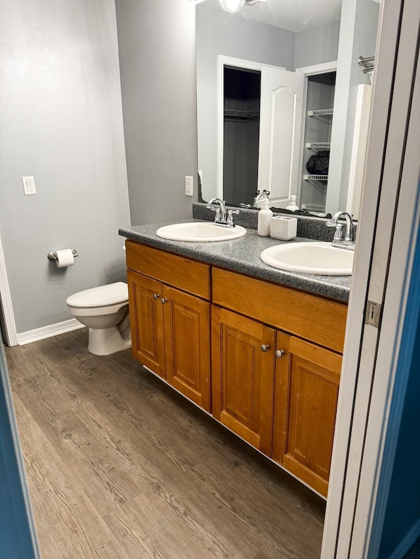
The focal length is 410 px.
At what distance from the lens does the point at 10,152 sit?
8.38 ft

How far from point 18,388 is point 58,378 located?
8.5 inches

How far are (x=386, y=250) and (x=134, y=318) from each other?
1.66 meters

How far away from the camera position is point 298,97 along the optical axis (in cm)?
190

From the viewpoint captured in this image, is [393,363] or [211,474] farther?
[211,474]

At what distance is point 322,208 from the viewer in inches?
74.1

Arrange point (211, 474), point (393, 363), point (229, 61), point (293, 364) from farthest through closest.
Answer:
1. point (229, 61)
2. point (211, 474)
3. point (293, 364)
4. point (393, 363)

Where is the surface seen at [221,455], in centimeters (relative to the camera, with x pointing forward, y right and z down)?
(182, 5, 78)

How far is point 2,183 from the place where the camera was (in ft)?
8.40

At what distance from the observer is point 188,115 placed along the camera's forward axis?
2447 millimetres

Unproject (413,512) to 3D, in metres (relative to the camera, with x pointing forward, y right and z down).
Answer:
(1.33, 0.66, 0.76)

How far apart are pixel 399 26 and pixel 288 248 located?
99 centimetres

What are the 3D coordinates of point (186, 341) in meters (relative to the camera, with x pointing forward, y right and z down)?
(1.94, -0.11, 0.29)

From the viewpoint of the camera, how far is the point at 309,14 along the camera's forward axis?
178 cm

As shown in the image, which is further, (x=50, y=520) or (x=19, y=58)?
(x=19, y=58)

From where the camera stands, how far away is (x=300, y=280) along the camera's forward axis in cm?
133

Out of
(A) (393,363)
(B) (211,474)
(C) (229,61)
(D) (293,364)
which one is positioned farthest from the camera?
(C) (229,61)

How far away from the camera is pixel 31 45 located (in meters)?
2.49

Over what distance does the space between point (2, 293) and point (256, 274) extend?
1955mm

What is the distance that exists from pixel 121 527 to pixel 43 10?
280 centimetres

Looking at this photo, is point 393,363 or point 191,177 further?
point 191,177

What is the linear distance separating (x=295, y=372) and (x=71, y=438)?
116 cm

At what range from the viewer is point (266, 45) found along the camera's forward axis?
78.0 inches
